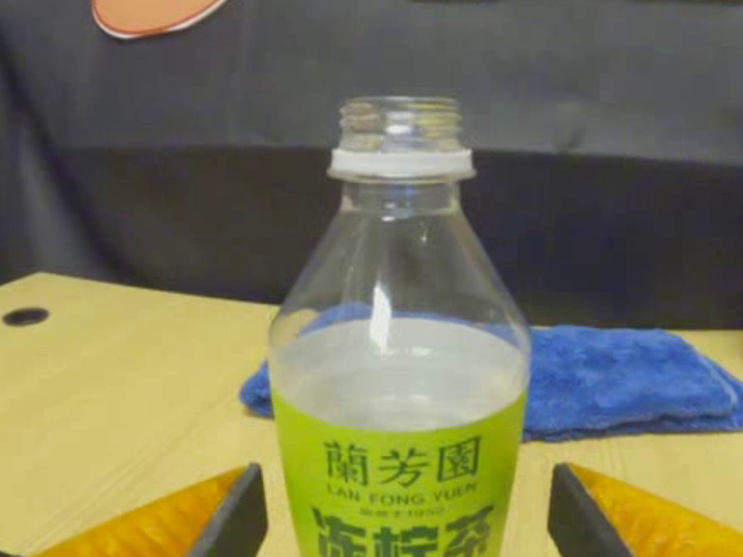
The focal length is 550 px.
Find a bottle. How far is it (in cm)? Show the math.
Location: (397, 328)
Opposite edges: (272, 382), (526, 382)
Span in pixels = 526 - 272 = 254 px
Real span ≈ 5.8 cm
Distance from the camera = focal length · real span / span in pixels = 550 · 5.8 / 254 = 12.6 cm
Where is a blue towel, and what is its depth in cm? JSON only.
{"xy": [617, 380], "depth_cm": 36.4}
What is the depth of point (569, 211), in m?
0.481
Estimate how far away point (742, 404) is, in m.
0.326
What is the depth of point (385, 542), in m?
0.114
